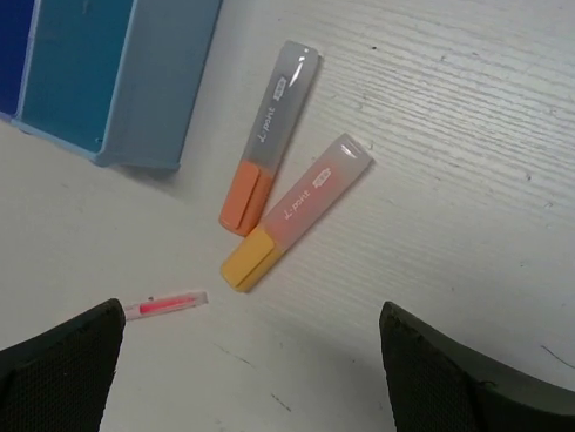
1. Euclidean distance, fingertips → the cyan bin at (88,54)?
(A) 0.530 m (B) 0.112 m (C) 0.243 m (D) 0.051 m
C
2. How far past the fingertips, in the pointing direction, is the highlighters at (270,135)?
(A) 0.095 m (B) 0.147 m (C) 0.062 m
B
3. How far to the left or right of where the gripper is pointing is the highlighters at (270,135)? Report lengths in m.
Right: 0.005 m
